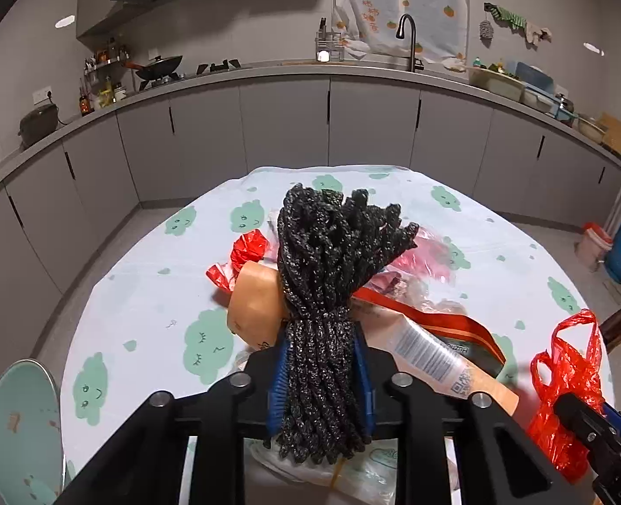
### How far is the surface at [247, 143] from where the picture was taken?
49.2 inches

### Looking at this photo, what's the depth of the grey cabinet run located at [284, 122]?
46.0 inches

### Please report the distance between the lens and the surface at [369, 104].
42.4 inches

